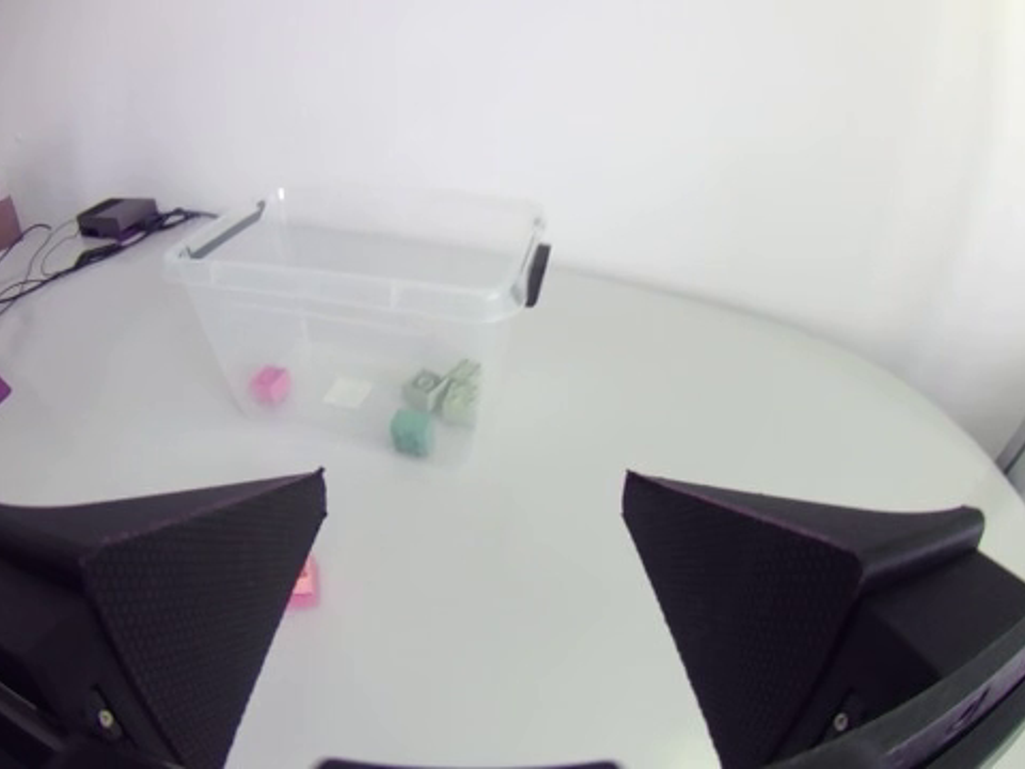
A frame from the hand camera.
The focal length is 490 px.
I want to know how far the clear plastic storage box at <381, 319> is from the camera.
about 30.6 cm
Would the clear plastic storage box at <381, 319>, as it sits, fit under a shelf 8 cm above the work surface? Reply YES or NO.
NO
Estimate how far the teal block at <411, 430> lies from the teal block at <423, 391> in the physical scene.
about 5.1 cm
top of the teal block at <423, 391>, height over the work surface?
about 9.7 cm
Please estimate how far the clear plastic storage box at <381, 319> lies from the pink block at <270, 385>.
about 14.8 cm
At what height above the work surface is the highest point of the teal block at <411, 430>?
about 5.3 cm
